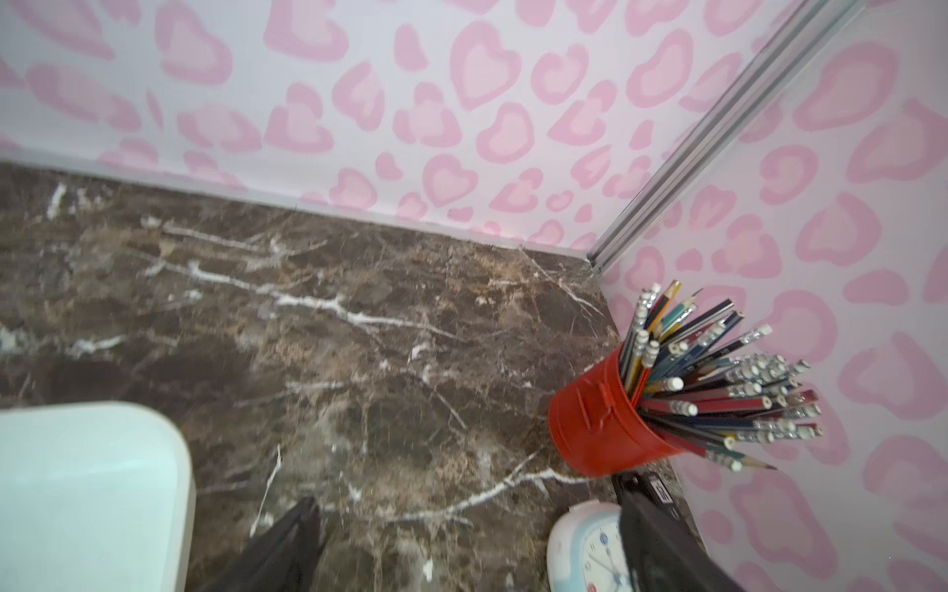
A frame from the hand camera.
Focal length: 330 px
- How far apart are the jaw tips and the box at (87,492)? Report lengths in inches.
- About 10.8 inches.
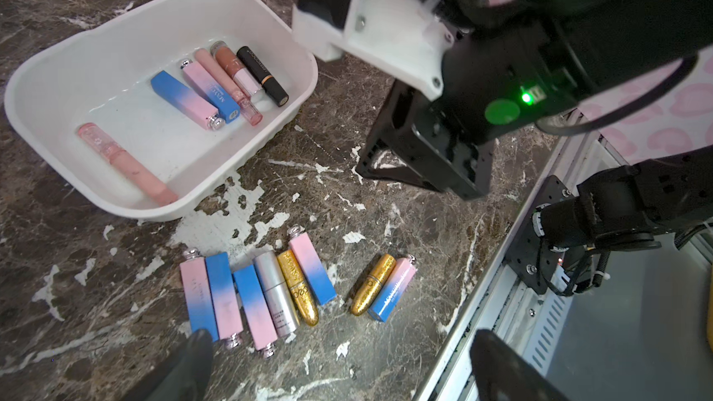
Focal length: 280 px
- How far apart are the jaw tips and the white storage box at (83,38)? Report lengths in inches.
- About 12.3 inches.
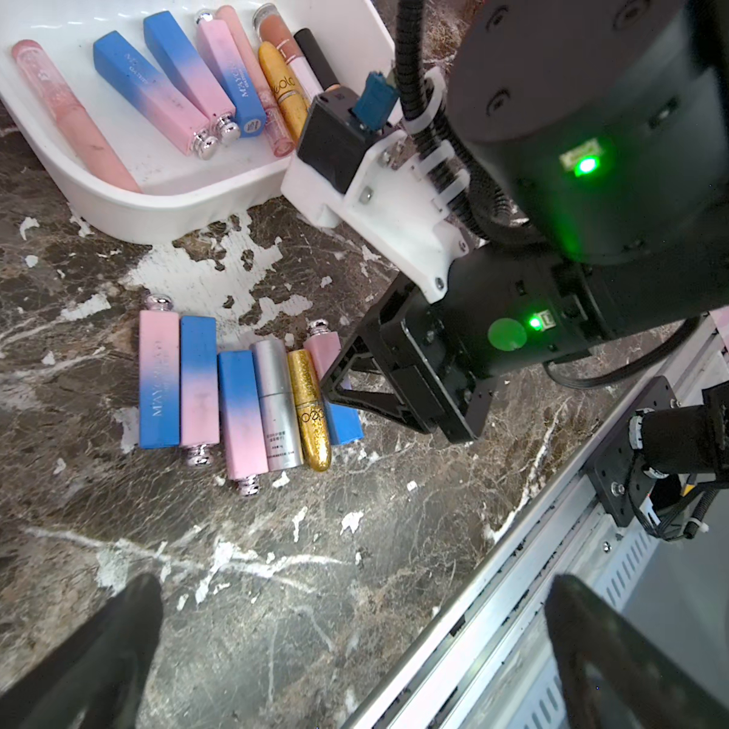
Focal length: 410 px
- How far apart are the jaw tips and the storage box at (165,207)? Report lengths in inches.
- About 7.0 inches.
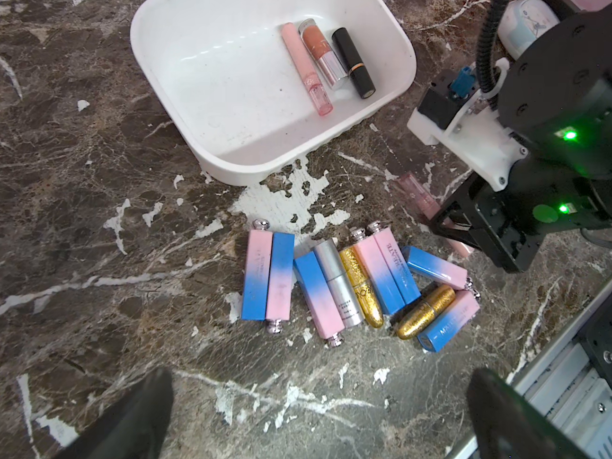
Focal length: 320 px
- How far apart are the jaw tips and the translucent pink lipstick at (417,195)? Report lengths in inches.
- About 11.6 inches.
